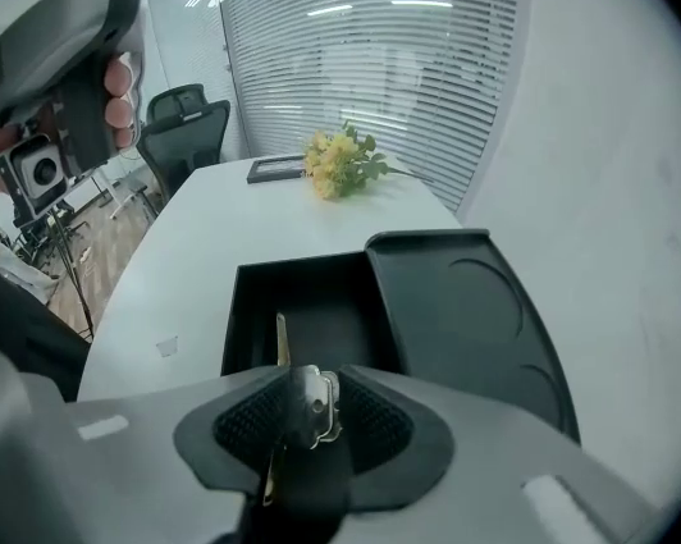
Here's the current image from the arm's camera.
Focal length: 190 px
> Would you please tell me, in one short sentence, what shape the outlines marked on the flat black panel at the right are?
They are curved, like arcs of circles.
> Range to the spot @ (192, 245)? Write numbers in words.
twenty-seven centimetres
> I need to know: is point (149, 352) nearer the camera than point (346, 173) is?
yes
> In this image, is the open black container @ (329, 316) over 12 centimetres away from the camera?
yes
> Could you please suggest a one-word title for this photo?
Gripping
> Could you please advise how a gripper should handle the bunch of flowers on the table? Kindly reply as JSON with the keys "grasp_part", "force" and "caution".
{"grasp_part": "stem", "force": "gentle", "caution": "Avoid squeezing the petals and leaves."}
